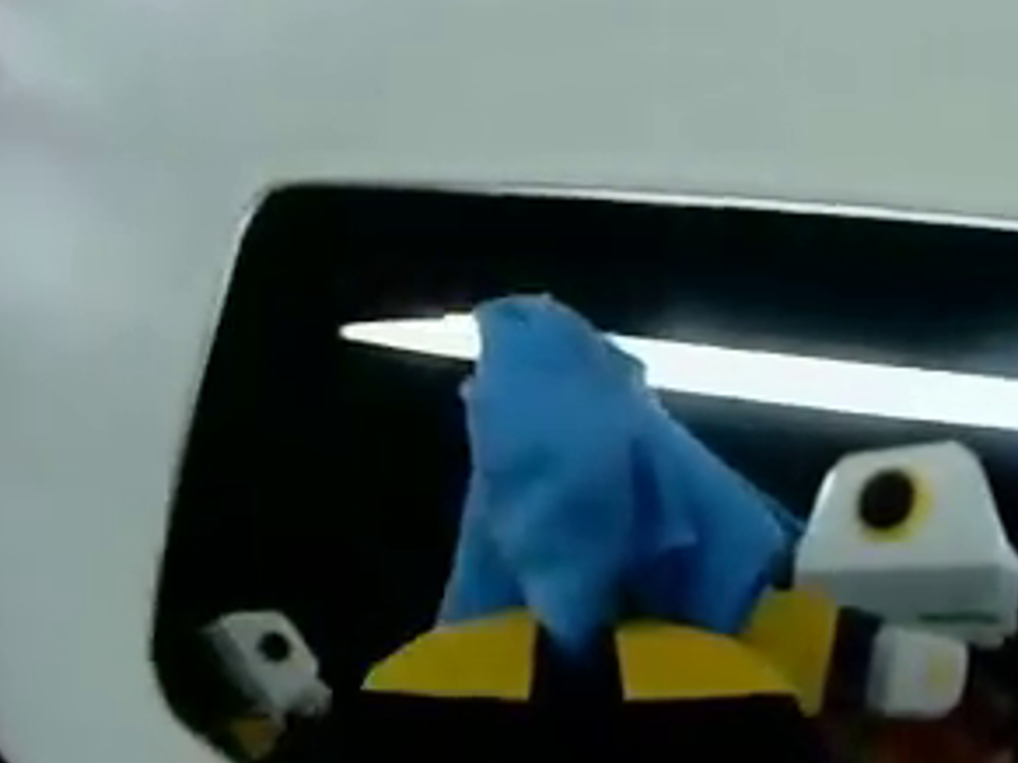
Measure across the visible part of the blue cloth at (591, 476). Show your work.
Actual size ≈ 4.5 cm
Endpoints: (473, 465), (759, 493)
Size in pixels = √((759 - 473)² + (493 - 465)²) = 287 px
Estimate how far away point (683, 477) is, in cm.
10.8
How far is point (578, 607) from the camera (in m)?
0.10
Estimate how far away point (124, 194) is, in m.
0.25
